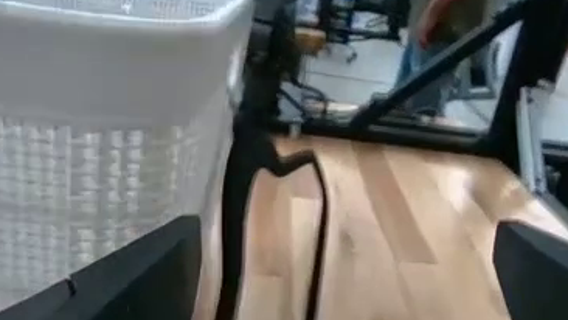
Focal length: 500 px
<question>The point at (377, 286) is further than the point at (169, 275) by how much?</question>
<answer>32.7 cm.</answer>
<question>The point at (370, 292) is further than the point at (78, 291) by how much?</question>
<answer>33.3 cm.</answer>
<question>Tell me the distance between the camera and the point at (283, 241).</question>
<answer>45.7 cm.</answer>
